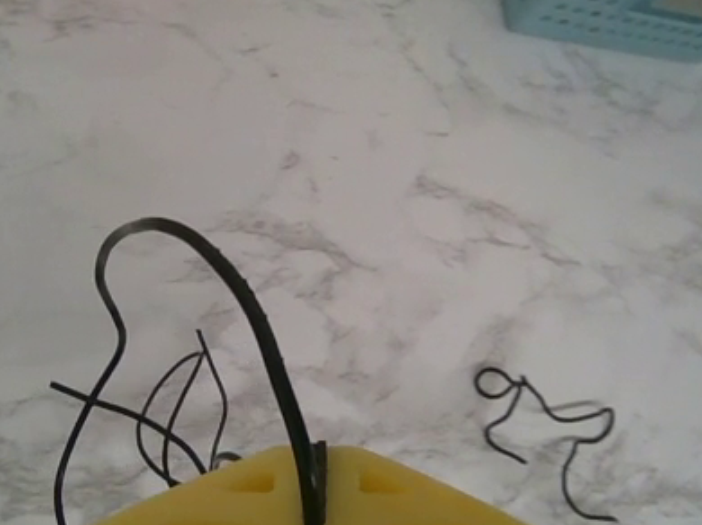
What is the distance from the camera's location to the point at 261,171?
0.387 meters

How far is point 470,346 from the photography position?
1.354ft

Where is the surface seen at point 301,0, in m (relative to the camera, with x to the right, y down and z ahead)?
(-0.031, -0.161, 0.432)

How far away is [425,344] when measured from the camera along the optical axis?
0.401m

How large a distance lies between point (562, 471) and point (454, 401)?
0.081m

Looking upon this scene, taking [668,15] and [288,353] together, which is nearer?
[288,353]

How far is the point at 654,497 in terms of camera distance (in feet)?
1.438

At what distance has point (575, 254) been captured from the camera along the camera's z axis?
1.534 feet

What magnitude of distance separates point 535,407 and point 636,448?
7.8 centimetres

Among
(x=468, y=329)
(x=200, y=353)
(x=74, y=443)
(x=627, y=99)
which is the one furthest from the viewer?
(x=627, y=99)

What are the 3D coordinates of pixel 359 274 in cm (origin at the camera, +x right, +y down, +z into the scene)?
(0.4, 0.7, 39.5)

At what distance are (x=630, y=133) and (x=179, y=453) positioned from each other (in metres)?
0.393

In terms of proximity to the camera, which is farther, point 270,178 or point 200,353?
point 270,178

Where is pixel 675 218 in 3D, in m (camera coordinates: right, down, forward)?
(0.234, -0.032, 0.519)

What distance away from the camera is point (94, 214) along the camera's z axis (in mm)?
341

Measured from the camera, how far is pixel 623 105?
531 millimetres

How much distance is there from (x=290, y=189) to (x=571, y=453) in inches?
8.75

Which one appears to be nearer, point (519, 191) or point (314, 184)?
point (314, 184)

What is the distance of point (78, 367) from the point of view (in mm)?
318

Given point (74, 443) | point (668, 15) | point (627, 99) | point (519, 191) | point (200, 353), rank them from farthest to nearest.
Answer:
point (627, 99) > point (668, 15) > point (519, 191) > point (200, 353) > point (74, 443)

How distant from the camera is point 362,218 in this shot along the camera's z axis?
0.407 metres

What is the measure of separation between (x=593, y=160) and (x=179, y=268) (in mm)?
305

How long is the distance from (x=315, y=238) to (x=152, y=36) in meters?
0.143
